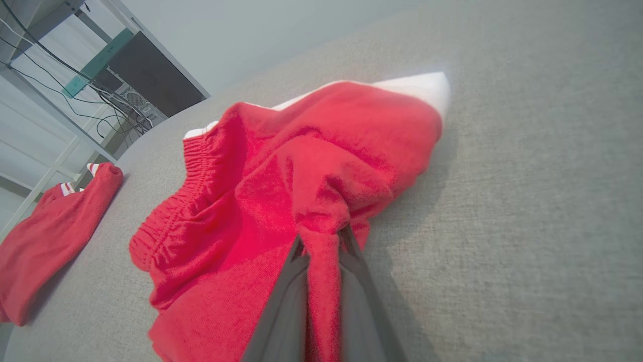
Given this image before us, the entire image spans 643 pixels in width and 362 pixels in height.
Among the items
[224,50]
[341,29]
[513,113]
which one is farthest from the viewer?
[224,50]

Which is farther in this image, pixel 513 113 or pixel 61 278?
pixel 61 278

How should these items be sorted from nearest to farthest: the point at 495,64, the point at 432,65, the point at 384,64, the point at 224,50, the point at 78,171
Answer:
the point at 495,64, the point at 432,65, the point at 384,64, the point at 224,50, the point at 78,171

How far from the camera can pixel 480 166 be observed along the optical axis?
117mm

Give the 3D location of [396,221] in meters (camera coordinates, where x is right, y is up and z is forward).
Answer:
(0.036, -0.020, 0.120)

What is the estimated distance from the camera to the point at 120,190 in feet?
1.13

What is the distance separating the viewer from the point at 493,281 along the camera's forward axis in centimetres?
8.9

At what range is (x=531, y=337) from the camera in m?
0.08

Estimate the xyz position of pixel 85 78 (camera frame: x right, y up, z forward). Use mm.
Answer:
(-840, 359, 850)

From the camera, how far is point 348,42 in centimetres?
26.9

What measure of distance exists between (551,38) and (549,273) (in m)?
0.14

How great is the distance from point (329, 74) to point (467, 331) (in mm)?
222

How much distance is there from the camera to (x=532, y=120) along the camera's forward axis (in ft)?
0.39

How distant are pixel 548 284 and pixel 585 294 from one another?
0.033ft

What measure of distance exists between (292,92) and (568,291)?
0.799 ft

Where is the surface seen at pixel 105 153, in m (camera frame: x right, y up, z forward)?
(-1.084, 0.132, 1.224)

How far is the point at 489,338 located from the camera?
81mm

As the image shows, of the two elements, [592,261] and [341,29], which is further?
[341,29]

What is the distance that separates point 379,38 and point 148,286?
11.53 inches

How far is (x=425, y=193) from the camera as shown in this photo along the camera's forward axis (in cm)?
12.1

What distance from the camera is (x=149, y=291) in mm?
182

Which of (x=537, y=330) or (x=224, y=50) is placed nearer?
(x=537, y=330)

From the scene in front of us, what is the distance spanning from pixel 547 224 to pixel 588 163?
34 mm
